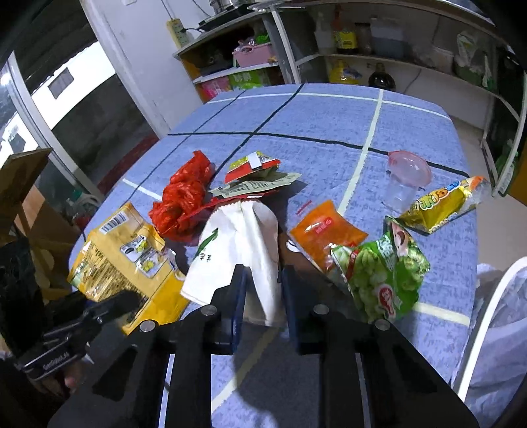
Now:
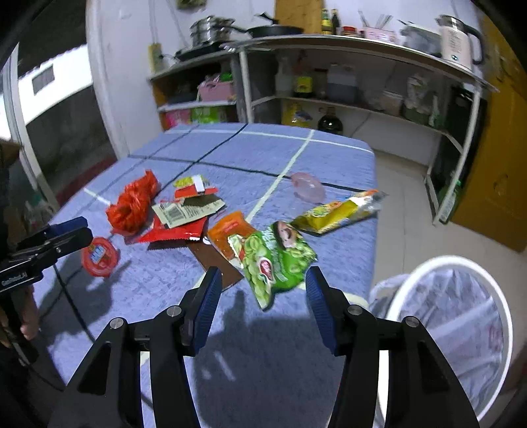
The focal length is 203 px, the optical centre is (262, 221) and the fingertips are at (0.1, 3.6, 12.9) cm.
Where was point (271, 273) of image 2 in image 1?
[391, 304]
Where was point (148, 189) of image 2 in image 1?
[201, 175]
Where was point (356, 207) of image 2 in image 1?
[464, 200]
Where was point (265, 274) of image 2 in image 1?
[386, 306]
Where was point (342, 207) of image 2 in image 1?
[450, 198]
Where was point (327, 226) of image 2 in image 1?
[437, 223]
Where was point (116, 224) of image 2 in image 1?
[166, 230]
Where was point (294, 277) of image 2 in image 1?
[409, 297]
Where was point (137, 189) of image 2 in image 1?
[187, 178]
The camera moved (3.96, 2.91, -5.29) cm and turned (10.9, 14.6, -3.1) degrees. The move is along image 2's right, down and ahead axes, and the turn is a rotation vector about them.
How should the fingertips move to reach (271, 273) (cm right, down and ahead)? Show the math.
Same point in image 1: (391, 304)
Lens distortion: too large to triangulate
Estimated depth: about 14.8 cm
Right of the camera = (x - centre x) * depth / focal length = (271 - 262) * 14.8 / 203 = 0.7 cm
Down from the camera = (y - centre y) * depth / focal length = (273 - 221) * 14.8 / 203 = 3.8 cm
Offset = (right, down, depth) - fingertips = (0.7, 3.8, 14.8) - (0.1, 3.6, 12.9) = (0.6, 0.2, 1.9) cm
Is that point where the fingertips would close? no
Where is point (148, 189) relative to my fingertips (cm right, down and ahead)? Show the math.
Same point in image 1: (201, 175)
Lens distortion: too large to triangulate
Estimated depth: about 26.1 cm
Right of the camera: about -16.6 cm
Down from the camera: about -4.7 cm
Offset = (right, down, depth) - fingertips = (-16.6, -4.7, 26.1) - (0.1, 3.6, 12.9) = (-16.7, -8.3, 13.2) cm
Is that point where the fingertips would close? no
